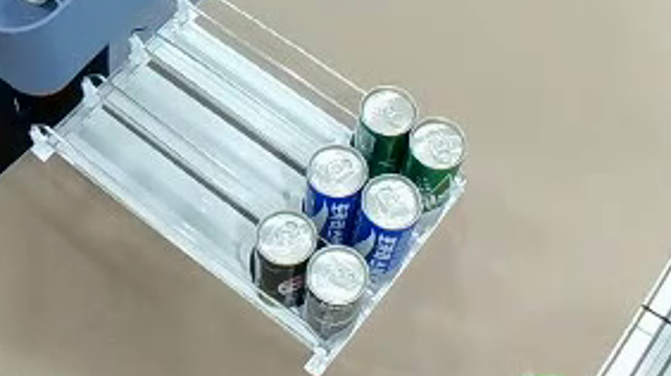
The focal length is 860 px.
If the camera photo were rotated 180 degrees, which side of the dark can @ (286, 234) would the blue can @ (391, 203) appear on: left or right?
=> left
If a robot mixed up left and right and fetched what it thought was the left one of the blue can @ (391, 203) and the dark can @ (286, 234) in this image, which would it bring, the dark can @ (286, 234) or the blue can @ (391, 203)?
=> the blue can
